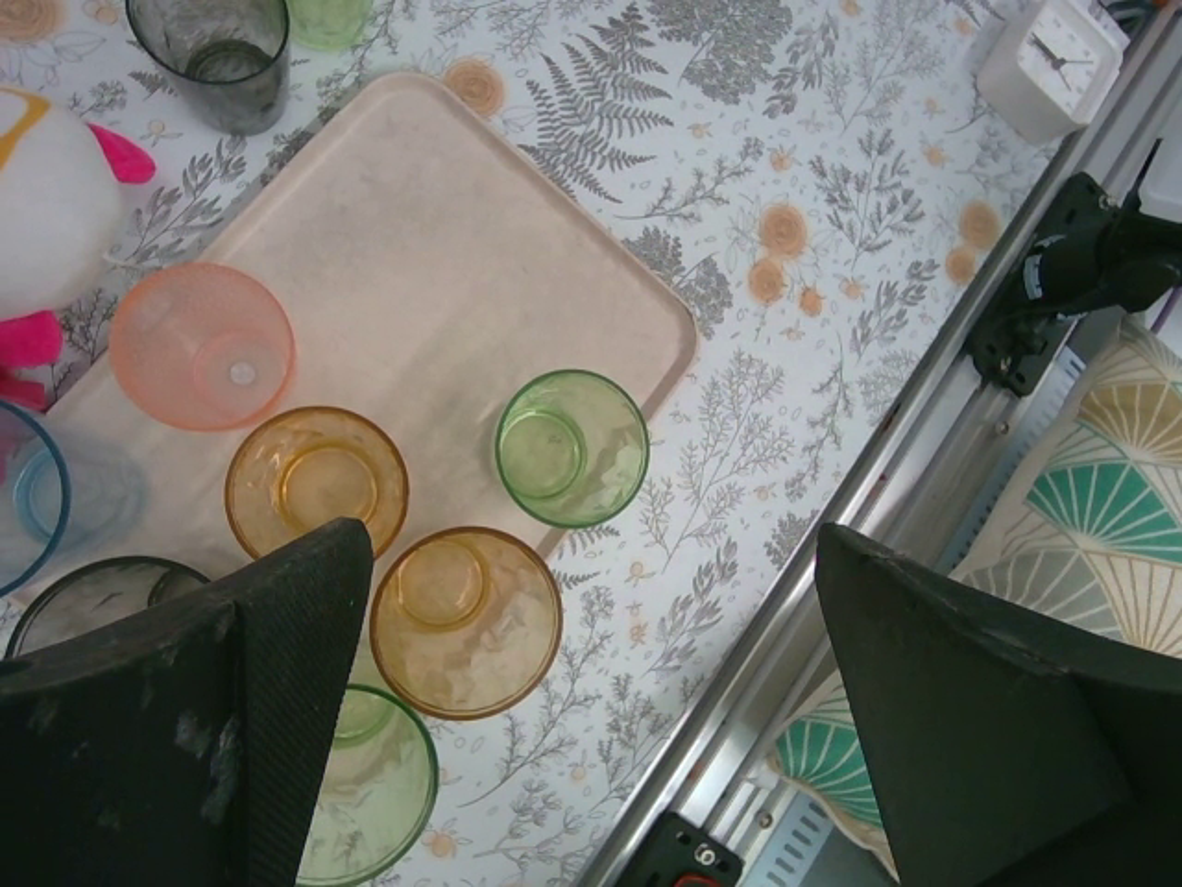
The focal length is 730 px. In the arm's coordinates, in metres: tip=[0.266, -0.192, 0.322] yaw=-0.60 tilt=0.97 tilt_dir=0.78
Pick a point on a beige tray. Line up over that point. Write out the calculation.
Beige tray: pixel (427, 222)
Spot straight below the gripper: (461, 509)
Gap right in the image: about -0.024 m
Gap up in the image: about 0.179 m
Image right, in the arm's axes = (cos(yaw), sin(yaw)) = (cos(-0.60), sin(-0.60)) = (0.825, -0.565)
Image up, in the arm's axes = (-sin(yaw), cos(yaw)) = (0.565, 0.825)
Move = gap right * image right + gap up * image up = -0.024 * (0.825, -0.565) + 0.179 * (0.565, 0.825) = (0.081, 0.161) m
New position = tip + move = (0.266, -0.192) + (0.081, 0.161) = (0.347, -0.031) m
Length of the move = sqrt(0.081^2 + 0.161^2) = 0.180 m
Lined up already (within 0.02 m)? 0.180 >= 0.02, so no
